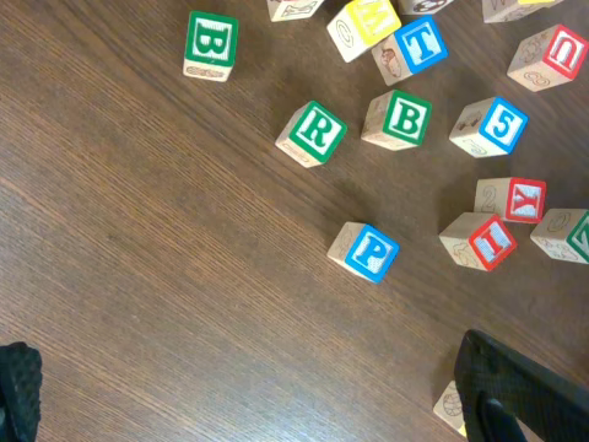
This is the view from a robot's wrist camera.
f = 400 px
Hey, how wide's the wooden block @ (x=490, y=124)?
4.2 centimetres
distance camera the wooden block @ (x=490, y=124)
27.3 centimetres
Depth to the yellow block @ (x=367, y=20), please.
25.6 centimetres
